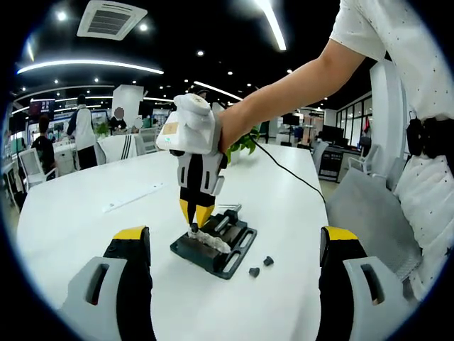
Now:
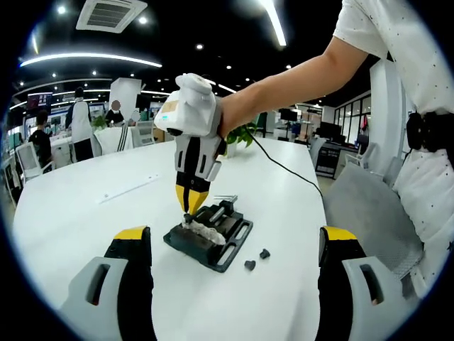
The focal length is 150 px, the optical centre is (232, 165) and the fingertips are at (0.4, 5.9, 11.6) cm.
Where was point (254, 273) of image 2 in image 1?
[258, 280]
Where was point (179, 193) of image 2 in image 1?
[183, 207]
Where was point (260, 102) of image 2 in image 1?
[258, 114]
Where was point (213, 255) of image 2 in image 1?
[218, 263]
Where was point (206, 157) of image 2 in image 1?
[210, 173]
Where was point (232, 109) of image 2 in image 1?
[231, 124]
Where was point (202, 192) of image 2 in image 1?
[208, 206]
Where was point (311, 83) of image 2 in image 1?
[307, 89]
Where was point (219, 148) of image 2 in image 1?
[221, 163]
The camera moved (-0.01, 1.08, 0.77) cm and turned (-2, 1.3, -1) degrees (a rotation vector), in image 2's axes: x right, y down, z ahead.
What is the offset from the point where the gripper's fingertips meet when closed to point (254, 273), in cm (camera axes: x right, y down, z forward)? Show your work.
Match in image 1: (258, 280)
Lens distortion: too large to triangulate
Depth ~ 19.8 cm
Right of the camera ~ 3.6 cm
Down from the camera ~ 17.7 cm
Offset = (right, down, depth) - fingertips = (3.6, 17.7, 19.8) - (0.4, 5.9, 11.6) = (3.2, 11.8, 8.2) cm
If I closed now, would that point be between the fingertips? no
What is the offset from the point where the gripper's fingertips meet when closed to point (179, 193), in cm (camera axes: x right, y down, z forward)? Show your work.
Match in image 1: (183, 207)
Lens distortion: small
Corrected for the turn = (183, 207) rotated by (2, -1.3, 1) degrees = (179, 201)
Parallax in y = 201 - 193 = 8 px, too small to triangulate
Depth ~ 23.5 cm
Right of the camera ~ -8.9 cm
Down from the camera ~ 4.7 cm
Offset = (right, down, depth) - fingertips = (-8.9, 4.7, 23.5) - (0.4, 5.9, 11.6) = (-9.3, -1.2, 11.9) cm
If I closed now, would that point be between the fingertips? no
